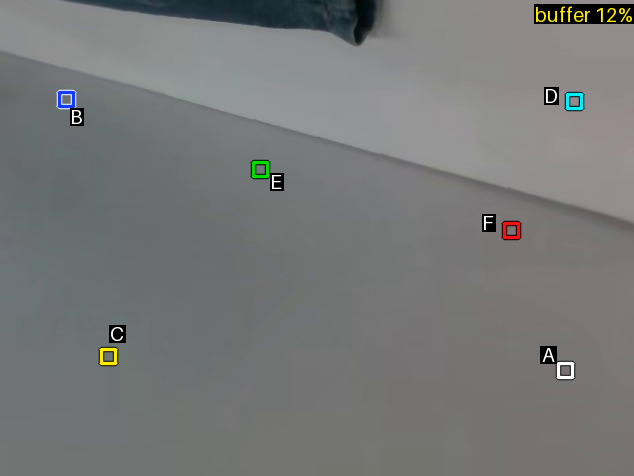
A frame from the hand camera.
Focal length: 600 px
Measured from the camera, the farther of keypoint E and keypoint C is keypoint E.
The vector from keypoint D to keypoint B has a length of 313 millimetres.
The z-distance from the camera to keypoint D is 262 millimetres.
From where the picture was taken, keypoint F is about 305 millimetres away.
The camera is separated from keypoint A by 255 millimetres.
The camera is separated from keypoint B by 404 millimetres.
